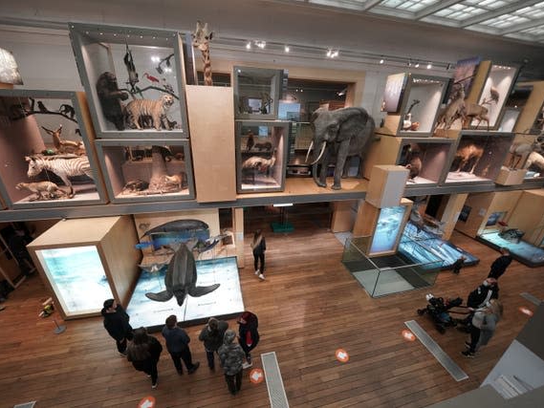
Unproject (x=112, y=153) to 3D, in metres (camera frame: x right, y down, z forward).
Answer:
(-3.21, -1.02, 4.41)

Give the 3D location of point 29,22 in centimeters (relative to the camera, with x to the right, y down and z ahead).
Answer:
(-502, -376, 455)

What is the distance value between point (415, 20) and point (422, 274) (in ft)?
21.6

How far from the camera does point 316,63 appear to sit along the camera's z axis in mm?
6593

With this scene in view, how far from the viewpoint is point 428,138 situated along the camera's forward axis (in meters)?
5.99

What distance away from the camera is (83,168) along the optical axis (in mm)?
4300

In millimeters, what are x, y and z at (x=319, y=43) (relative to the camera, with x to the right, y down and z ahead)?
(1379, -4621, 6269)

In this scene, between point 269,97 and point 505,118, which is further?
point 505,118

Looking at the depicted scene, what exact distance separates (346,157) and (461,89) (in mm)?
3473

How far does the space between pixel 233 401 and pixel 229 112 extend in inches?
191

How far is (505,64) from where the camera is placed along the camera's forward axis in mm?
5537

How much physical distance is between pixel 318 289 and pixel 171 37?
19.7 ft

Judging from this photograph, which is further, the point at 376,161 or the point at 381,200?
the point at 376,161

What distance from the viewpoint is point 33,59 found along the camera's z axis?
510 centimetres

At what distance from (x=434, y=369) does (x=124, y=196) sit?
22.1ft

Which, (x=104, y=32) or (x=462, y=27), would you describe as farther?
(x=462, y=27)

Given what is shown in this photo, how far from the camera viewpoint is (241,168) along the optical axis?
5.20 m

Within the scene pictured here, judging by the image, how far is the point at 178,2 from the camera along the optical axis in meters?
5.05

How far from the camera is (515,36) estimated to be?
6679mm

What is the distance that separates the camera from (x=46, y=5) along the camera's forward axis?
4.73m

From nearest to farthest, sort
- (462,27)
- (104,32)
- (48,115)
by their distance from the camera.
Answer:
(104,32), (48,115), (462,27)

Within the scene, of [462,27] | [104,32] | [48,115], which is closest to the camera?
[104,32]

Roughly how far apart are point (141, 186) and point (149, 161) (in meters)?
0.57
